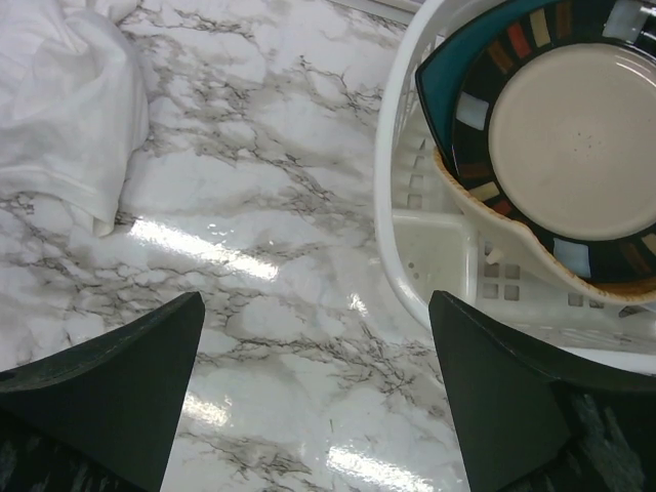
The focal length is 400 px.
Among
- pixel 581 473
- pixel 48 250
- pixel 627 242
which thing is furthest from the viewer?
pixel 48 250

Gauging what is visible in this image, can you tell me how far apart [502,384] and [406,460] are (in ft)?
1.171

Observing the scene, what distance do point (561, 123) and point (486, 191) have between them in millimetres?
87

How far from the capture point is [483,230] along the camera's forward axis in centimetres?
26.5

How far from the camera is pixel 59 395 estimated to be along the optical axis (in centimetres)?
7.2

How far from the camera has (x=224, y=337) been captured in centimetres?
41.5

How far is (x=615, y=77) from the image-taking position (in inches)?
12.50

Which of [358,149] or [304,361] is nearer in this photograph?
[304,361]

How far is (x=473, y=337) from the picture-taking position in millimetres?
107

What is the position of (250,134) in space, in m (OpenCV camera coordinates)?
(-0.089, -0.126, 0.448)

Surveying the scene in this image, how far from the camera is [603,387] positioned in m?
0.060

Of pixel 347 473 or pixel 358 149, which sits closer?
pixel 347 473

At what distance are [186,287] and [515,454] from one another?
0.390 meters

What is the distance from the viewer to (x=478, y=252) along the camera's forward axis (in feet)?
1.057

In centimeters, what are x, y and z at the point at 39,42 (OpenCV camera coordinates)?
(-29.8, -21.1, 40.8)

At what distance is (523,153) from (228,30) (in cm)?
36.0

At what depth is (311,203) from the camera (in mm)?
435
